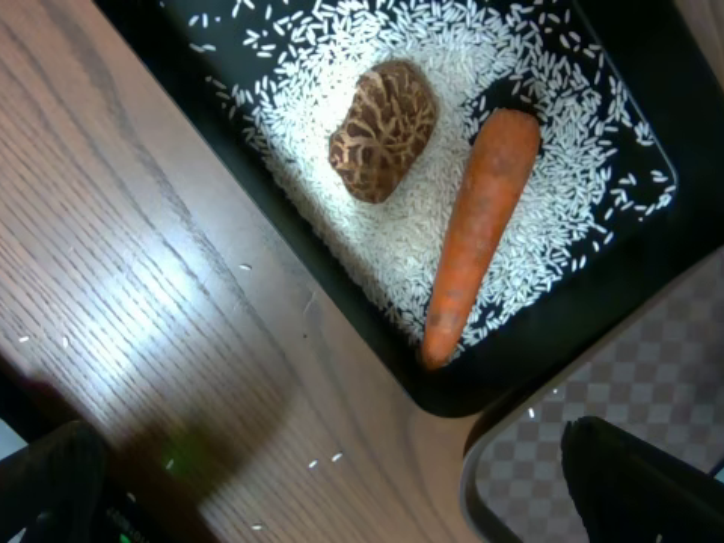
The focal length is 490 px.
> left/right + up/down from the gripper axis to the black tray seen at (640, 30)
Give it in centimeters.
Right: 13.8 cm / up: 7.4 cm.
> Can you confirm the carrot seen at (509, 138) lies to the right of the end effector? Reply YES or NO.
YES.
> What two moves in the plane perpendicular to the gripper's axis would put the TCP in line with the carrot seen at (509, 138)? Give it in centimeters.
Right: 7.9 cm / up: 3.0 cm.
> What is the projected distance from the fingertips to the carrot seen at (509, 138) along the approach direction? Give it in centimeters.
Approx. 15.4 cm.
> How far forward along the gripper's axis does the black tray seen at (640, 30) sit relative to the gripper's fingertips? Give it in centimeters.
Approx. 17.4 cm.
